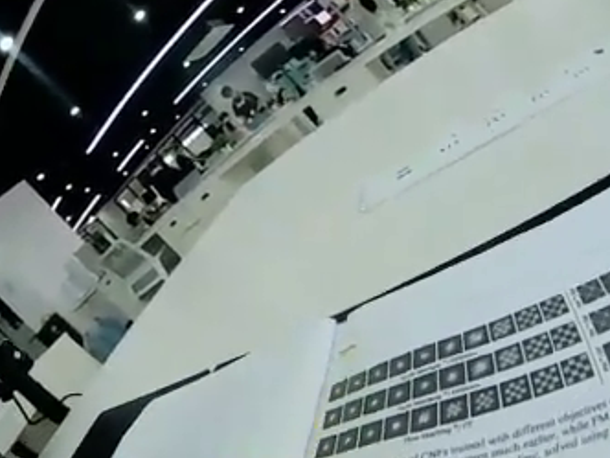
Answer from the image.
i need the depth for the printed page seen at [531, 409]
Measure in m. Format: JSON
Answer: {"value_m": 0.08}
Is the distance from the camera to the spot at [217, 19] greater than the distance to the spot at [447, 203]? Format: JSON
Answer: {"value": true}
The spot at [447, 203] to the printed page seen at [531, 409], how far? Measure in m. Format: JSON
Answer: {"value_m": 0.15}
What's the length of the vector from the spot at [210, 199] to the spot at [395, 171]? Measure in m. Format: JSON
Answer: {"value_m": 2.32}
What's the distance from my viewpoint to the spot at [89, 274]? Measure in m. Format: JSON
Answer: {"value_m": 3.28}
